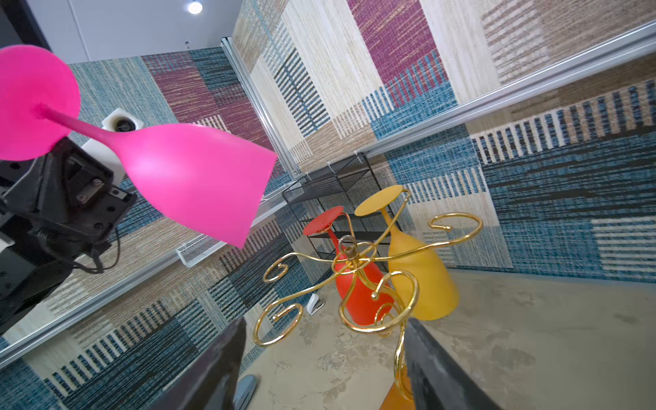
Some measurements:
the spot at <518, 297> vs the spot at <123, 85> closest - the spot at <518, 297>
the spot at <545, 94> to the spot at <421, 326> straight line - 510mm
Euclidean the spot at <408, 137>–the spot at <123, 85> - 806mm
distance camera to the spot at <545, 94> - 395mm
the spot at <170, 166> distance from viewpoint - 154mm
viewer distance to the spot at <421, 326> - 86mm
the spot at <408, 137> depth value - 521mm
